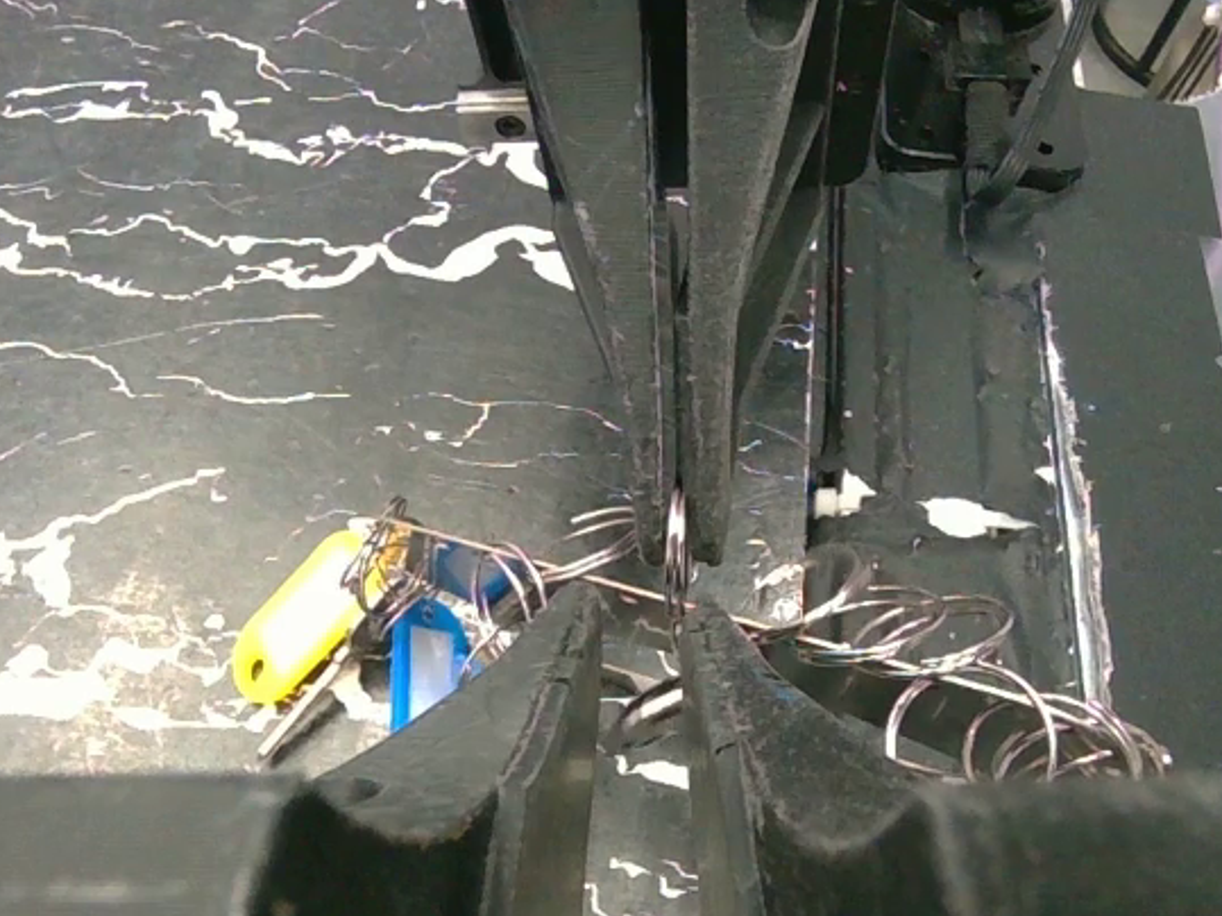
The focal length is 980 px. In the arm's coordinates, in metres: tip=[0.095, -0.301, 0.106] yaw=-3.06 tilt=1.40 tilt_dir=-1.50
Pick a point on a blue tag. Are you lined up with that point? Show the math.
Blue tag: at (427, 635)
Where the gripper would land if it went straight down: (617, 766)
Offset right in the picture ≈ -0.044 m
Offset up in the picture ≈ 0.025 m
Picture right, in the arm's axes = (cos(yaw), sin(yaw)) = (cos(-3.06), sin(-3.06)) = (-0.997, -0.082)
Picture up, in the arm's axes = (-sin(yaw), cos(yaw)) = (0.082, -0.997)
Move = offset right × picture right + offset up × picture up = -0.044 × (-0.997, -0.082) + 0.025 × (0.082, -0.997) = (0.046, -0.021) m
Target = tip + move = (0.095, -0.301) + (0.046, -0.021) = (0.141, -0.322) m
Length of the move = √(0.046² + (-0.021)²) = 0.051 m
Lined up (within 0.02 m)? 0.051 ≥ 0.02, so no
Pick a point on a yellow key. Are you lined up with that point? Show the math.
Yellow key: at (307, 617)
Where the gripper would land if it went straight down: (617, 766)
Offset right in the picture ≈ -0.074 m
Offset up in the picture ≈ 0.031 m
Picture right, in the arm's axes = (cos(yaw), sin(yaw)) = (cos(-3.06), sin(-3.06)) = (-0.997, -0.082)
Picture up, in the arm's axes = (-sin(yaw), cos(yaw)) = (0.082, -0.997)
Move = offset right × picture right + offset up × picture up = -0.074 × (-0.997, -0.082) + 0.031 × (0.082, -0.997) = (0.076, -0.025) m
Target = tip + move = (0.095, -0.301) + (0.076, -0.025) = (0.171, -0.326) m
Length of the move = √(0.076² + (-0.025)²) = 0.080 m
Lined up (within 0.02 m)? 0.080 ≥ 0.02, so no
